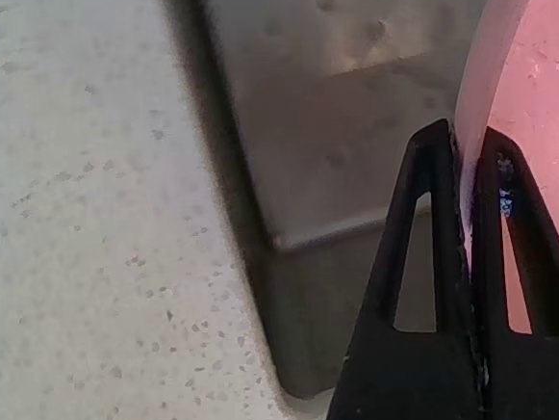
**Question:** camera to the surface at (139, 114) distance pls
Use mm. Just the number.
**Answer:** 267

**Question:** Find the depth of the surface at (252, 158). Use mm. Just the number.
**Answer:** 477

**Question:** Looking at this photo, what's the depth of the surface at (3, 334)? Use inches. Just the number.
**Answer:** 10.8

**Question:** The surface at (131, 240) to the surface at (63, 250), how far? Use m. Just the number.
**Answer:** 0.026

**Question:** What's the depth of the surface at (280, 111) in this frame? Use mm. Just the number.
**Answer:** 469

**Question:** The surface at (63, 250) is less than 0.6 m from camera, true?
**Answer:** yes

